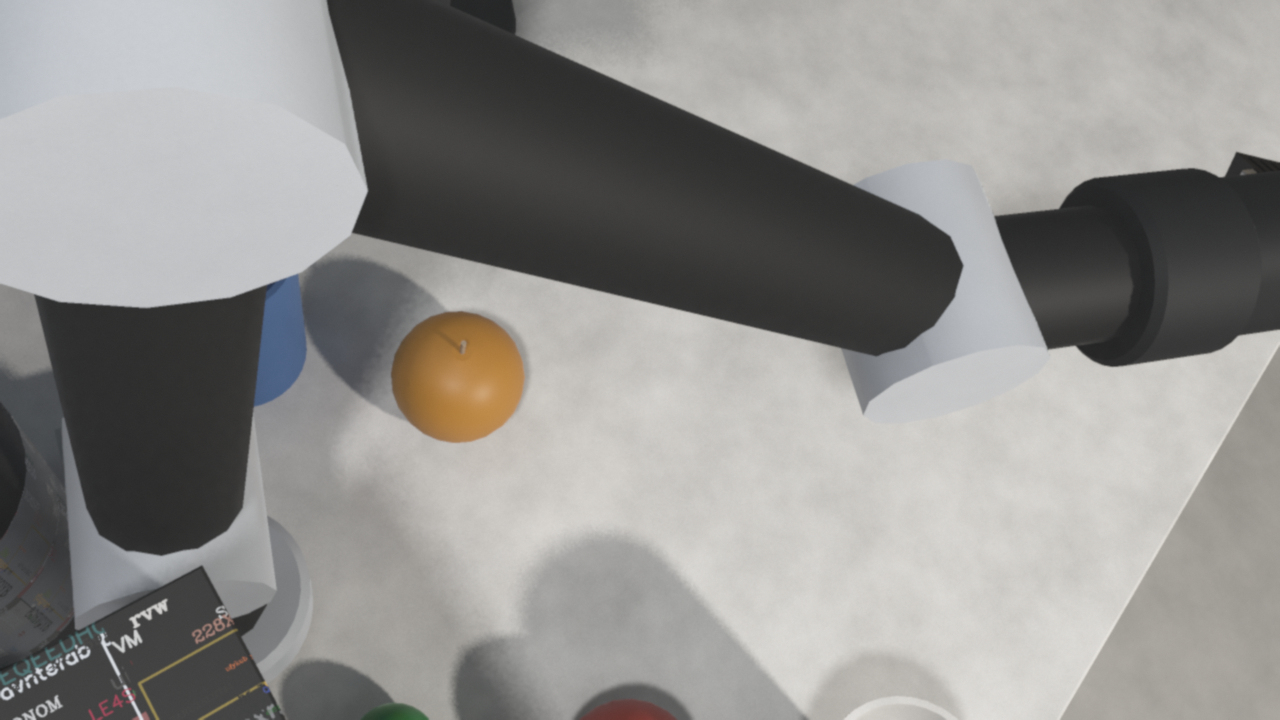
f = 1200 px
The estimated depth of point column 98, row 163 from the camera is 6.8 inches.
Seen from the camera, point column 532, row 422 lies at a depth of 24.8 inches.
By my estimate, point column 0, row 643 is 18.4 inches from the camera.
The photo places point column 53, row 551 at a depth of 18.1 inches.
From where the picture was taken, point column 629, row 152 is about 10.3 inches away.
